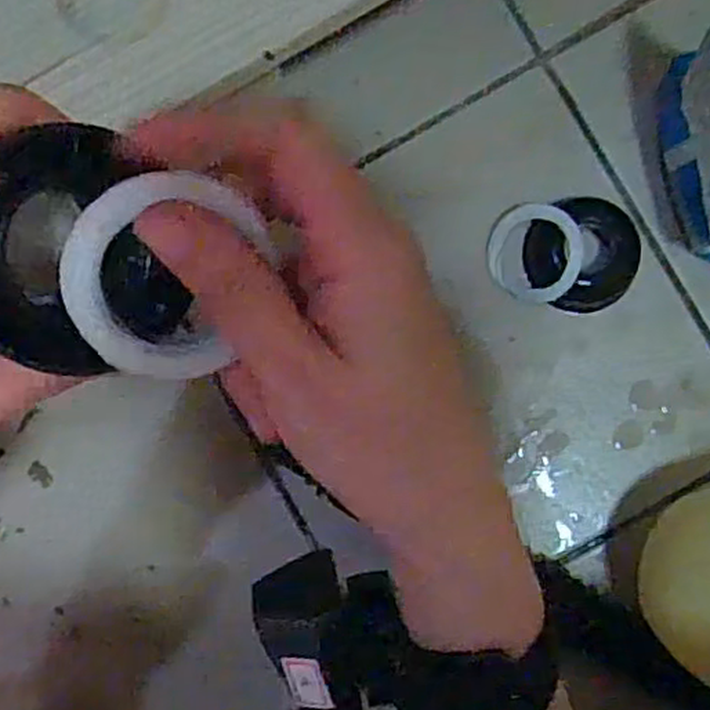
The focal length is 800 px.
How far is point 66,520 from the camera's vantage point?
559 mm

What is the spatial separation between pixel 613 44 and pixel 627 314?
0.19 meters

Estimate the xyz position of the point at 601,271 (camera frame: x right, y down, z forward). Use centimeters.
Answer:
(16.4, -5.5, 52.7)

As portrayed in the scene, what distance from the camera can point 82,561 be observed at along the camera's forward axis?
0.56m

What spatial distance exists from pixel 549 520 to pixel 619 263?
0.583 feet

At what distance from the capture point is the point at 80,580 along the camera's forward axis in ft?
1.83

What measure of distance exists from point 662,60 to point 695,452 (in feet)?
0.87

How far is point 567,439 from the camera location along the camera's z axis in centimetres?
53.6

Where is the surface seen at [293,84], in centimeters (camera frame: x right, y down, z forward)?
(-4.1, -18.1, 54.4)

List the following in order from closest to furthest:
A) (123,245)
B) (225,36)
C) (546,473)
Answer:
(123,245) < (225,36) < (546,473)

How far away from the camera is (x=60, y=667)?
552 millimetres

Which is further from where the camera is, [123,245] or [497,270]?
[497,270]

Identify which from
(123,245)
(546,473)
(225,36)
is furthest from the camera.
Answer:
(546,473)

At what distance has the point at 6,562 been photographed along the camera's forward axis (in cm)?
55.6

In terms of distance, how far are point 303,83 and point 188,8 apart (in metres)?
0.12

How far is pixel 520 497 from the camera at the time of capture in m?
0.54

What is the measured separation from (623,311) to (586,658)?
9.00 inches

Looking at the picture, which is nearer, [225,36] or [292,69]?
[225,36]

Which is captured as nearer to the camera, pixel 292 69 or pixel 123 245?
pixel 123 245

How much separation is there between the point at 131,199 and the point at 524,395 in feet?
1.25

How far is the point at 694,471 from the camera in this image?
0.53m

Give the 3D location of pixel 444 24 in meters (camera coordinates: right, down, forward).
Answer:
(0.061, -0.224, 0.547)

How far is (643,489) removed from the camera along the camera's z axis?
21.11 inches
